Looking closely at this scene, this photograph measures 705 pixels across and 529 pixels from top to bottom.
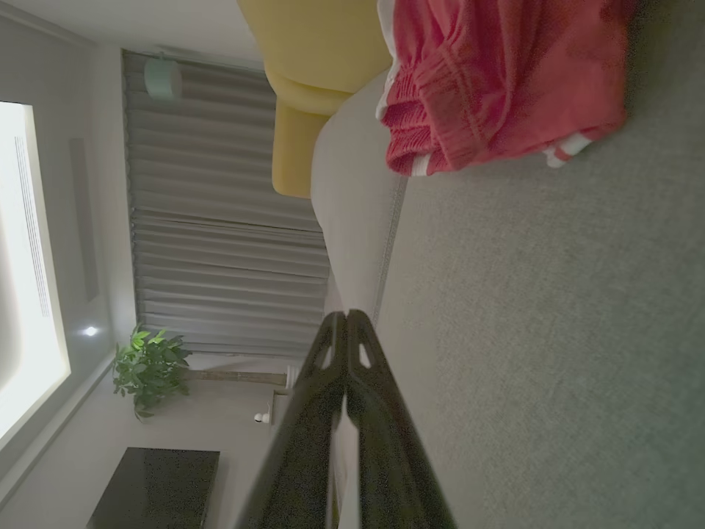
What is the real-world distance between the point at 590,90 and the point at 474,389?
0.152 m

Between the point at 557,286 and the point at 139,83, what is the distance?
4.053m

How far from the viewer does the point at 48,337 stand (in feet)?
9.073

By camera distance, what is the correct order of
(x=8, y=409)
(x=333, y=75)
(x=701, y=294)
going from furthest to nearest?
(x=8, y=409), (x=333, y=75), (x=701, y=294)

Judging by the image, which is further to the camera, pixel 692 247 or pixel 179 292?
pixel 179 292

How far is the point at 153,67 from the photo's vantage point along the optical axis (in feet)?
8.943

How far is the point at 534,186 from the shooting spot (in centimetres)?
18.2

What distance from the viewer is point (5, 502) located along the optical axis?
2.104 metres

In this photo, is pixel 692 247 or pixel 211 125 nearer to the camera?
pixel 692 247

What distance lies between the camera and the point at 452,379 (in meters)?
0.227

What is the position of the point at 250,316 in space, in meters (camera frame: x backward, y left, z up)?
(-4.070, 1.173, -0.594)

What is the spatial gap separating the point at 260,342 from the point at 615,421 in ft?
14.176

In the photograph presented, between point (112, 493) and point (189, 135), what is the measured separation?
3010mm

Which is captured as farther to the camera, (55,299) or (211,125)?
(211,125)

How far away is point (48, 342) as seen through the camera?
9.079 ft

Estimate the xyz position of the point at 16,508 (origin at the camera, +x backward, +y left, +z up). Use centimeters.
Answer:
(-209.0, 221.6, -160.1)

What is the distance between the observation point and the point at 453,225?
25.7cm

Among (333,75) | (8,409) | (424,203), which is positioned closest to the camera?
(424,203)

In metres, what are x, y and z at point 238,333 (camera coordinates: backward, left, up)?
(-4.117, 1.329, -0.800)

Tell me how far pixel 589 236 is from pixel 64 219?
3.804 m

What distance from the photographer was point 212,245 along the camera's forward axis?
3766 millimetres

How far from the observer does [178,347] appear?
10.704 feet

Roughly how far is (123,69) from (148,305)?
228.1 centimetres
